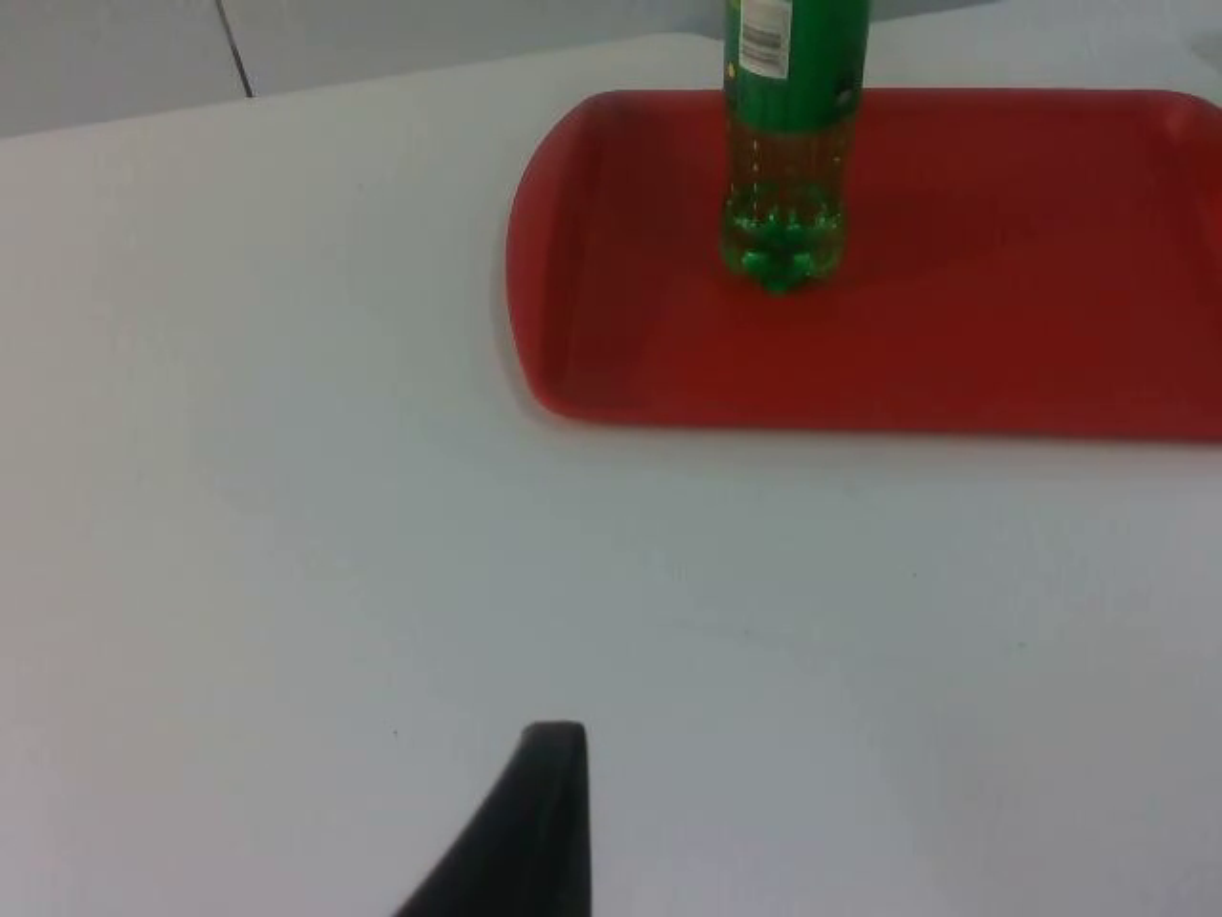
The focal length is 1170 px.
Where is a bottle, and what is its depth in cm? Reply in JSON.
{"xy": [795, 52], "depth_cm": 47.7}
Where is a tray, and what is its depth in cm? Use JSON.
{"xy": [1028, 281], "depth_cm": 57.4}
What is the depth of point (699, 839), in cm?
40.5
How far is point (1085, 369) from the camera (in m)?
0.54
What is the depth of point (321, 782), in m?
0.42
